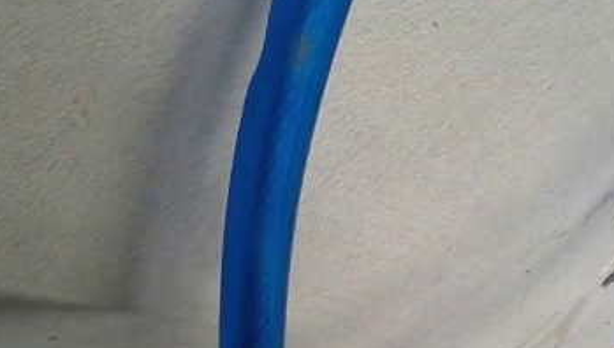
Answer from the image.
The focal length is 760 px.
Q1. Camera-to-point at x=493, y=44 range? Roughly is fine. Tell me briefly.
A1. Estimated at 17 centimeters.

Q2. Ranking the point at x=349, y=338 and the point at x=287, y=204 by distance from the camera, which comes out farther? Tell me briefly.
A2. The point at x=349, y=338 sits farther back.

Q3. Of the point at x=512, y=206 and the point at x=166, y=125, is the latter farther from the camera? Answer yes or no.
A3. no

